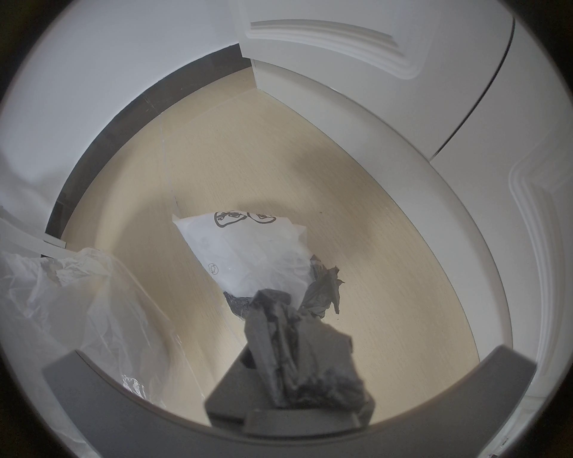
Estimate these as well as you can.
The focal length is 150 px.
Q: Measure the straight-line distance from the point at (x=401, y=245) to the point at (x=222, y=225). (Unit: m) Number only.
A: 0.20
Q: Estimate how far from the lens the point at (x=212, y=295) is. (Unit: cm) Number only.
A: 16
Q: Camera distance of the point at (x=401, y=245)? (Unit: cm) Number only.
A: 17
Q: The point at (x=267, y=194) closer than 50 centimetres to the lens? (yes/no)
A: yes
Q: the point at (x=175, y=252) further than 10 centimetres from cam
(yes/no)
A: yes
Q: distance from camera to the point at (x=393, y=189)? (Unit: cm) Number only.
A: 17
